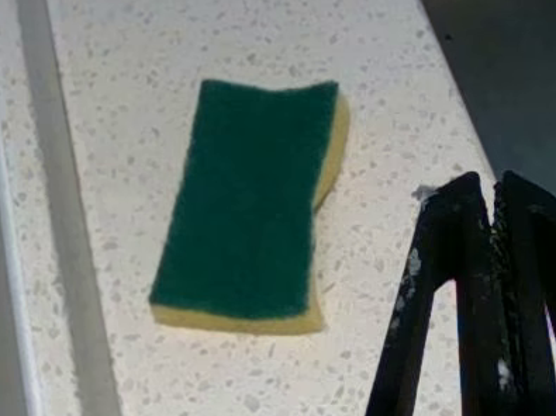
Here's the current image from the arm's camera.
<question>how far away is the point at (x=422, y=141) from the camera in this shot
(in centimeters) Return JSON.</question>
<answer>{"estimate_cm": 38.2}</answer>
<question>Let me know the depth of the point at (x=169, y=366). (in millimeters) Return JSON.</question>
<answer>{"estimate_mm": 340}</answer>
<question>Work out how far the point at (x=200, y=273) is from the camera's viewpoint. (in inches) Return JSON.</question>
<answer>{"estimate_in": 14.1}</answer>
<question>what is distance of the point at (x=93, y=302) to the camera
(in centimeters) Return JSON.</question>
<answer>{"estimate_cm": 35.5}</answer>
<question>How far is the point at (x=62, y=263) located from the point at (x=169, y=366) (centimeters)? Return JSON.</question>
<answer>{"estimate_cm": 5.4}</answer>
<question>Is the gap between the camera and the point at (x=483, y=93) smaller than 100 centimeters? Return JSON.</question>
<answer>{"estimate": true}</answer>
